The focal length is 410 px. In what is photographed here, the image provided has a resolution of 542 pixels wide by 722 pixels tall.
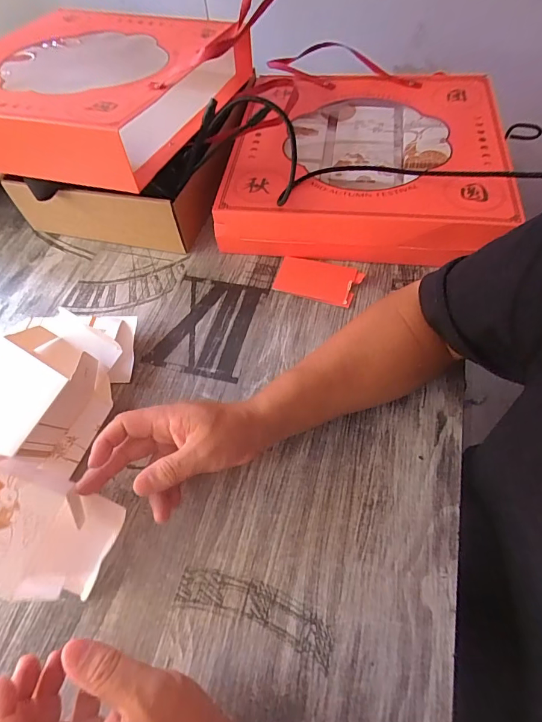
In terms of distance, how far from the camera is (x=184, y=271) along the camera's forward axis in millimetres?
557

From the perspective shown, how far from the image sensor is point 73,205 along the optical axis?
55.2 cm

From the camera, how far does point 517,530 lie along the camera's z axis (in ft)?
1.189

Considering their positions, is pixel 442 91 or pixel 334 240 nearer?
pixel 334 240

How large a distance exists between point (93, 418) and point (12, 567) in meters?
0.140

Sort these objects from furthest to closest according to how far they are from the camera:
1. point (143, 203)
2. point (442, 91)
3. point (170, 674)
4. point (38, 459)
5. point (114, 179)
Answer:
1. point (442, 91)
2. point (143, 203)
3. point (114, 179)
4. point (38, 459)
5. point (170, 674)

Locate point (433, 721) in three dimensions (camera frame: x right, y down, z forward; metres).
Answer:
(0.121, 0.267, 0.302)

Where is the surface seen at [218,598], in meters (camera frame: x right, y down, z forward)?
(-0.045, 0.205, 0.353)

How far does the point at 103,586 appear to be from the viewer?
365mm

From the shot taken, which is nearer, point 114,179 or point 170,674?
point 170,674

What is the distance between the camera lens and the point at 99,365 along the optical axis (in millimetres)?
420

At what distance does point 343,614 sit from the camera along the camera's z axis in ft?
1.116

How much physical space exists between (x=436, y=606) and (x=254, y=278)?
40.6 centimetres

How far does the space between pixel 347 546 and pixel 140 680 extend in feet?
0.629

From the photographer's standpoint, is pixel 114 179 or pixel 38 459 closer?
pixel 38 459

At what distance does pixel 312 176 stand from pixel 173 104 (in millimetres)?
357

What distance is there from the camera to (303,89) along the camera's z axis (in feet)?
2.085

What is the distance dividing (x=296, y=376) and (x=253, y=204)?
25.5 centimetres

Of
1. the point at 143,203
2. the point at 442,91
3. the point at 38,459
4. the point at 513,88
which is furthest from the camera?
the point at 513,88

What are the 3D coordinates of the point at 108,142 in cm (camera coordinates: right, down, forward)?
(-16.9, -22.7, 42.4)

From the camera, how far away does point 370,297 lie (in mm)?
513

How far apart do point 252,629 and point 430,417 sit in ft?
0.852

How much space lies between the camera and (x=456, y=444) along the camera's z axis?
40.8 cm
